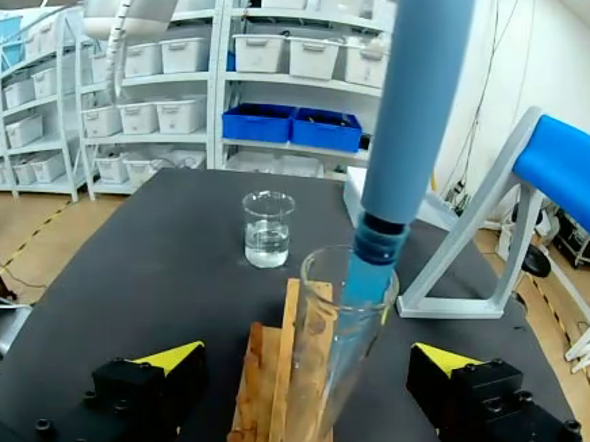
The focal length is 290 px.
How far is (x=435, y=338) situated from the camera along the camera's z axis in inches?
11.07

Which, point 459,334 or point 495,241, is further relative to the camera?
point 495,241

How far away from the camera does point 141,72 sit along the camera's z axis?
5.120ft

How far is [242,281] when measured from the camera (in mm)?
344

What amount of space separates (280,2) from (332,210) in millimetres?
1472

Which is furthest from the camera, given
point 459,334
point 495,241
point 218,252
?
point 495,241

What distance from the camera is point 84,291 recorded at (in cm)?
29.0

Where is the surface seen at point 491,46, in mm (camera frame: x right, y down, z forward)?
(1616, -1542, 1650)

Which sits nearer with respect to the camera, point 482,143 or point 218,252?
point 218,252

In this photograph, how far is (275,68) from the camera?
4.901 ft

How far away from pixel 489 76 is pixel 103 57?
3.006m

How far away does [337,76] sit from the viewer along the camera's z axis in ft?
5.244

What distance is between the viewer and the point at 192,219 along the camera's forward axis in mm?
457

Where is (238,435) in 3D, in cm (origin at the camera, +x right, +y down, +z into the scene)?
(-4.5, 15.9, 16.7)

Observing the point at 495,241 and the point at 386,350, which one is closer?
the point at 386,350

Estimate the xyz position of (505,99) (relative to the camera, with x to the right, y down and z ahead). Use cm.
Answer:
(184.5, -115.2, 187.5)

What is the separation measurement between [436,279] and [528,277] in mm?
2213

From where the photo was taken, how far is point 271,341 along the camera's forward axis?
25.5cm

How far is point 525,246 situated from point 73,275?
587 millimetres

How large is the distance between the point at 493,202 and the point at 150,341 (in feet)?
1.221

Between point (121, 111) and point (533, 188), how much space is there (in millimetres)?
2195

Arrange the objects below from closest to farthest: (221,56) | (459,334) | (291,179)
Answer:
(459,334) → (291,179) → (221,56)

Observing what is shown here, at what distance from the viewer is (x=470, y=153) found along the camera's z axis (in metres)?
2.166
